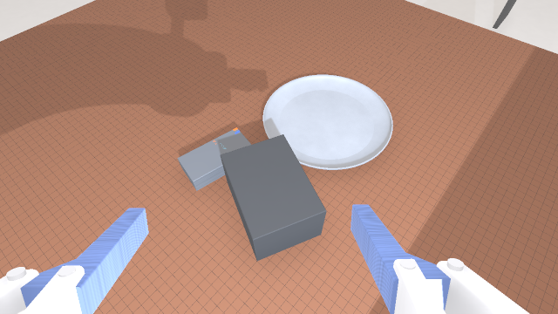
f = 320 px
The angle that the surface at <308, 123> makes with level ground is 0°.
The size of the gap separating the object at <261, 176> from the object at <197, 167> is 1.3cm.
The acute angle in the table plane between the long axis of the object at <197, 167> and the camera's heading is 55°.
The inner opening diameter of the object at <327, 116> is 19.8cm.
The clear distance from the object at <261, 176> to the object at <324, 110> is 0.5cm.
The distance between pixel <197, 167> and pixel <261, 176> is 10.9cm.
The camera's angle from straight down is 37°.
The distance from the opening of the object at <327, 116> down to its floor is 1.3cm.
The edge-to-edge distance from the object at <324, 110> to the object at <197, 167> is 2.9cm.
